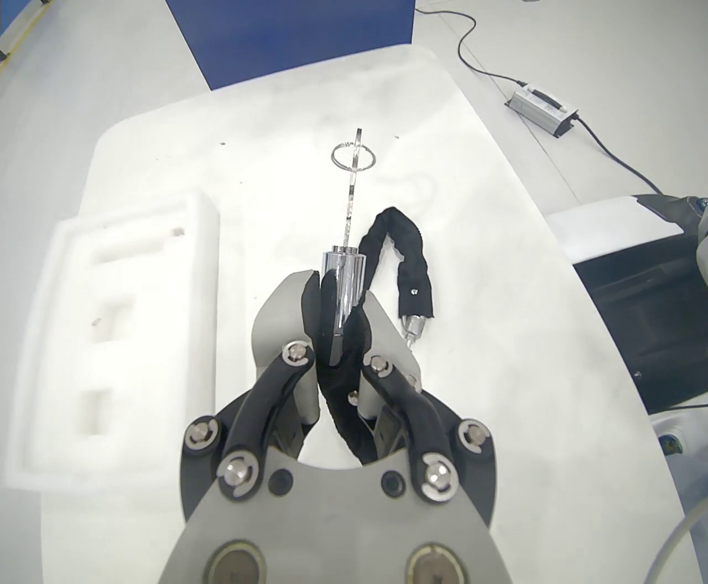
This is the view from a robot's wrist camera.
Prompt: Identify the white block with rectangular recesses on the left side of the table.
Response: It is a piece of foam packaging with cutouts.

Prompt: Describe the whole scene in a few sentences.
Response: A robotic gripper holds a shiny metal lock cylinder with a key in it, attached to a black fabric-covered chain, over a white table. A white foam block with cutouts lies on the left of the table, and a blue panel stands at the far end. On the pale floor to the right are a silver box with cables and a black and white object.

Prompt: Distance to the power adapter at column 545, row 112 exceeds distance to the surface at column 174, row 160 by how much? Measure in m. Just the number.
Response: 0.657

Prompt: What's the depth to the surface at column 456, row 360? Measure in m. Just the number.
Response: 0.246

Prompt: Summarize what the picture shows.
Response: A two-fingered gripper is grasping the metal lock of a black-sleeved chain, with a key inserted, above a white table.

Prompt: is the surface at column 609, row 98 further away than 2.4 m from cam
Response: No

